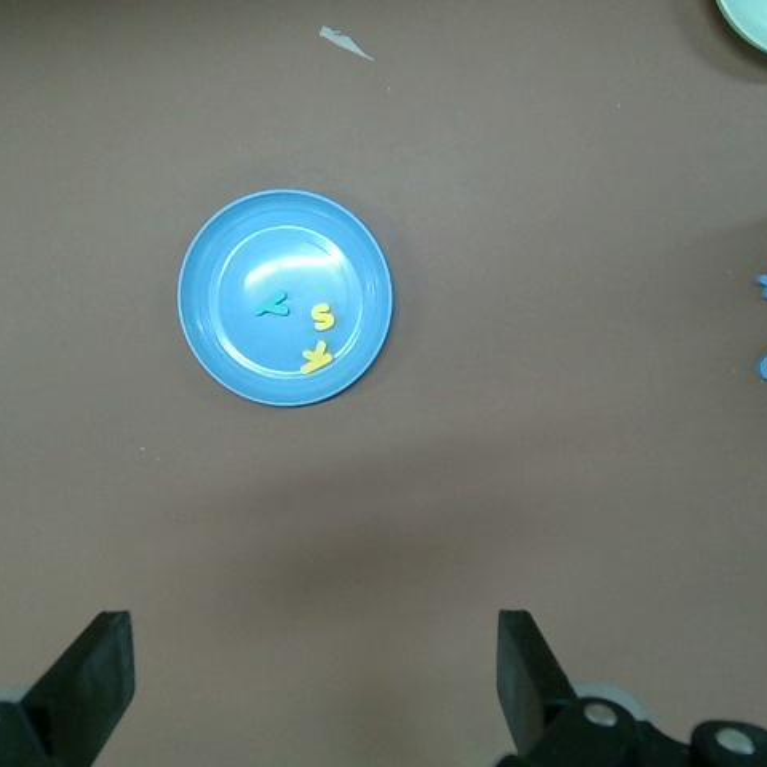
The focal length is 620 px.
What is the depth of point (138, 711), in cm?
64.7
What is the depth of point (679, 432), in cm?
61.1
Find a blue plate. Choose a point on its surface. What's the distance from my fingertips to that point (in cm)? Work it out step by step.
Where the fingertips would meet: pixel (317, 624), depth ≈ 16.4 cm
Blue plate: pixel (226, 320), depth ≈ 59.1 cm
Ahead = object depth - fingertip depth = 59.1 - 16.4 = 42.7 cm
Right of the fingertips ≈ -11.4 cm
Down from the fingertips ≈ -12.9 cm
Distance = √(ahead² + right² + down²) = √(42.7² + (-11.4)² + (-12.9)²) = 46.0 cm
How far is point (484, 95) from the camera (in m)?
0.574
